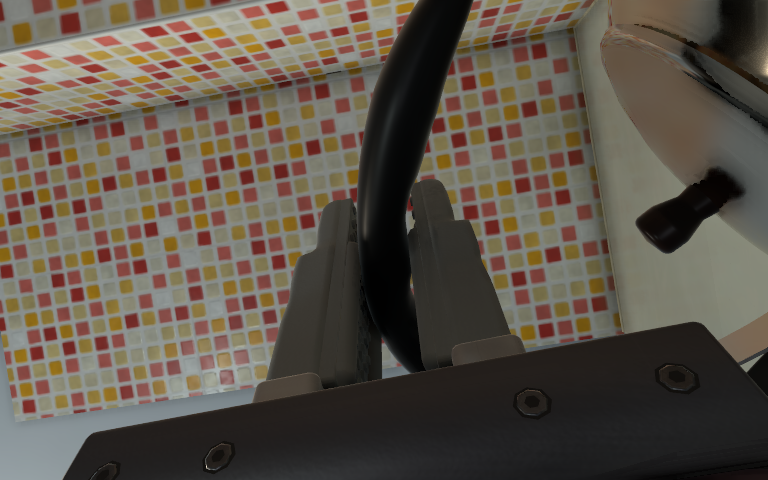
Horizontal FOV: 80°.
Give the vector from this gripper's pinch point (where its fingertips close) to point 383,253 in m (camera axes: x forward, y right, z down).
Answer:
(-0.043, -0.002, 0.008)

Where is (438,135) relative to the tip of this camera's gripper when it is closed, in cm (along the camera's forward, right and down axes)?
(47.3, 7.3, -13.9)

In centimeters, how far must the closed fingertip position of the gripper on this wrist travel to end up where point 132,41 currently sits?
45.1

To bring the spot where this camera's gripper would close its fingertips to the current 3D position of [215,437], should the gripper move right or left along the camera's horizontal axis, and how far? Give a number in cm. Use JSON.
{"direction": "left", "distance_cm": 2.7}

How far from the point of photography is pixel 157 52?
19.53 inches

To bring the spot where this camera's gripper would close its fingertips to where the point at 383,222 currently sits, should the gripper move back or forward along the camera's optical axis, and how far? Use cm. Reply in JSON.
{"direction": "back", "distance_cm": 4.7}

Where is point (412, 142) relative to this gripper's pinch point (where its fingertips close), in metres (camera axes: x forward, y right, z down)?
(-0.056, 0.004, -0.016)

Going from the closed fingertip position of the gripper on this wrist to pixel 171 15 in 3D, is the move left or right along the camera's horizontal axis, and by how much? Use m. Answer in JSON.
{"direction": "left", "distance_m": 0.206}

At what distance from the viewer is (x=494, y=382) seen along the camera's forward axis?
0.205ft

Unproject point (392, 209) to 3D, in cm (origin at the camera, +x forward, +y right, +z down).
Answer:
(10.5, 0.2, -0.7)

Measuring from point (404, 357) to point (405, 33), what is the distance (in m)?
0.084

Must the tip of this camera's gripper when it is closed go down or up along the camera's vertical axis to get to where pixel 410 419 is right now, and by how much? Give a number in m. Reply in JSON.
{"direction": "down", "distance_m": 0.029}

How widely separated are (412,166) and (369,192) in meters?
0.011

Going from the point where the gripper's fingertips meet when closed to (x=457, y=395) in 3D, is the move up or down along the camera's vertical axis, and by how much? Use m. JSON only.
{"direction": "down", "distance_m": 0.026}

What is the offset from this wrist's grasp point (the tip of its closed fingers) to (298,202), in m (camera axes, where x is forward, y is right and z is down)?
(0.486, -0.122, -0.048)

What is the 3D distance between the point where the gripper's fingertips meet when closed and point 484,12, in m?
0.469

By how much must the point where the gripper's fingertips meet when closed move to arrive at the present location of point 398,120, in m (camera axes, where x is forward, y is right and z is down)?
(-0.059, 0.001, -0.020)

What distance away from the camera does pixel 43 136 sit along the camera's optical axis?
661mm

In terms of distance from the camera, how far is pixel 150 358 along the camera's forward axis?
25.82 inches
